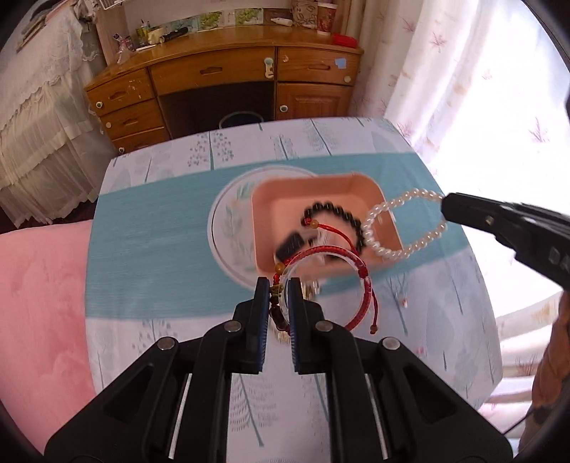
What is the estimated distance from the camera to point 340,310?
0.24 metres

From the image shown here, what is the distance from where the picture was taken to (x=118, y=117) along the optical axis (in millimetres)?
710

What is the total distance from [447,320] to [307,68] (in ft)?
2.88

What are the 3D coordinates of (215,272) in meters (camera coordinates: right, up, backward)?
(-0.078, -0.060, -0.259)

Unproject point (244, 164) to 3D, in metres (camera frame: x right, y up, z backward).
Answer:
(-0.056, 0.098, -0.348)

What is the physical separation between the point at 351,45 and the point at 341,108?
302 mm

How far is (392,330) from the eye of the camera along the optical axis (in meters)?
0.23

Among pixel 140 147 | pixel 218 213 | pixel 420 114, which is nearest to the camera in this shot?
pixel 218 213

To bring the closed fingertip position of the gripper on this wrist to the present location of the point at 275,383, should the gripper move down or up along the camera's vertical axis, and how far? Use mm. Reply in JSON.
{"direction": "down", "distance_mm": 143}

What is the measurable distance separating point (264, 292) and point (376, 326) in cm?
20.2

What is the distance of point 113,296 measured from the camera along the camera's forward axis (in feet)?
0.75

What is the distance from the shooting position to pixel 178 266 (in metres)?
0.26

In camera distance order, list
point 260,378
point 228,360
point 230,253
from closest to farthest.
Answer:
1. point 228,360
2. point 260,378
3. point 230,253

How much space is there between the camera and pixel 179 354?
2.43 inches

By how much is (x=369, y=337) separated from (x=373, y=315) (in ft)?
0.09

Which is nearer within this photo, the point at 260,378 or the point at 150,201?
the point at 260,378

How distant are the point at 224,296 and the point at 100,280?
201 millimetres

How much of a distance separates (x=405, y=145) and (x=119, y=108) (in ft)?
3.53

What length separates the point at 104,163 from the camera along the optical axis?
86.1 cm

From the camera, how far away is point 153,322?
0.722 ft

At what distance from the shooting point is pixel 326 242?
0.907 feet

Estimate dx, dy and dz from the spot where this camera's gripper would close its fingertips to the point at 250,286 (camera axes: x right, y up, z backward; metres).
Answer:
(-0.034, -0.041, -0.122)

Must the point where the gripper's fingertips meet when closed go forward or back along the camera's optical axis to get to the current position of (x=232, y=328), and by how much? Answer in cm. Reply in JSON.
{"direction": "back", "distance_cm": 5.5}

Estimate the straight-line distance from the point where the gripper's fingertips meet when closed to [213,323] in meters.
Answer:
0.15

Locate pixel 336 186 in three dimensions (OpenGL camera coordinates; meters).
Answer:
(0.083, 0.053, -0.303)

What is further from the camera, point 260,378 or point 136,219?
point 136,219
